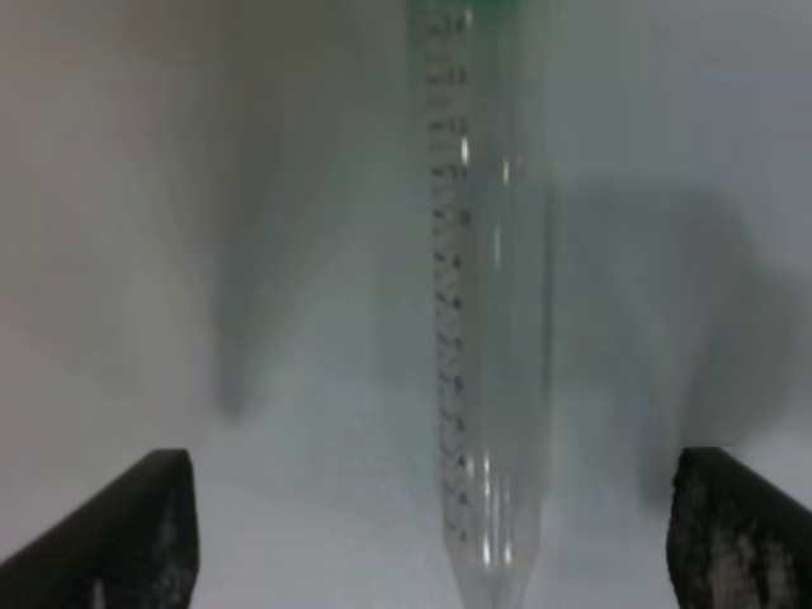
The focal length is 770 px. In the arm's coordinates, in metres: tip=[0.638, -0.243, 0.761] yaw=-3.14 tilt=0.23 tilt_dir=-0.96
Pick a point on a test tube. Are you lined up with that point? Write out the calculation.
Test tube: pixel (486, 319)
Where the gripper would land: (429, 467)
Gap right in the image ~ 0.009 m
Gap up in the image ~ 0.027 m
Image right, in the arm's axes = (cos(yaw), sin(yaw)) = (cos(-3.14), sin(-3.14)) = (-1.000, -0.002)
Image up, in the arm's axes = (-sin(yaw), cos(yaw)) = (0.002, -1.000)
Move = gap right * image right + gap up * image up = 0.009 * (-1.000, -0.002) + 0.027 * (0.002, -1.000) = (-0.009, -0.027) m
Goal = tip + move = (0.638, -0.243) + (-0.009, -0.027) = (0.629, -0.270) m
Length of the move = sqrt((-0.009)**2 + (-0.027)**2) = 0.028 m
Lined up (within 0.02 m)? 0.028 >= 0.02, so no
